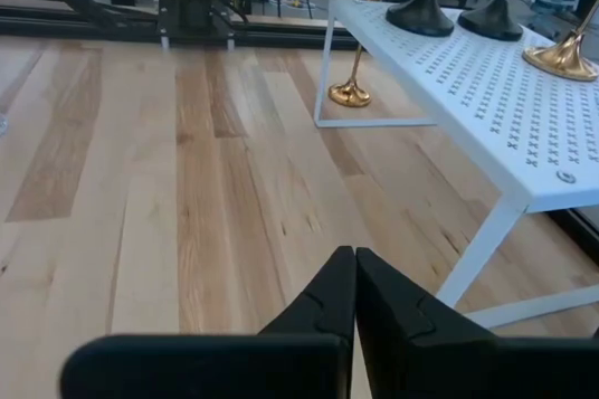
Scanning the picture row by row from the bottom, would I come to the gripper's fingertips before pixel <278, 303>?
No.
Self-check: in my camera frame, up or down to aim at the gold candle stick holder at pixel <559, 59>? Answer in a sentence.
The answer is up.
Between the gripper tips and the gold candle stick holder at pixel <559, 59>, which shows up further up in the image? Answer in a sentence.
In the image, the gold candle stick holder at pixel <559, 59> appears further up.
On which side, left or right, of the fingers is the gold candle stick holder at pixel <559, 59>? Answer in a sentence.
Pretty sure it's right.
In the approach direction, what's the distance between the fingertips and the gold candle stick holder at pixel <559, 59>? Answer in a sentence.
The gold candle stick holder at pixel <559, 59> is 240 millimetres ahead.
